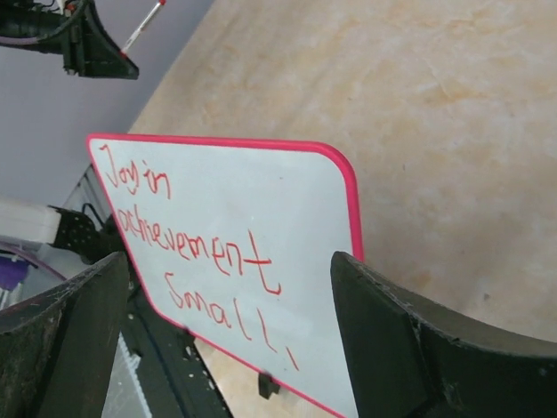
How far ahead along the tool axis is the board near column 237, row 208 from the TCP, in meters? Roughly is fine. Just the number.
Answer: 0.13
Is the board on the gripper's line, within 0.05 m? (yes/no)
Answer: no
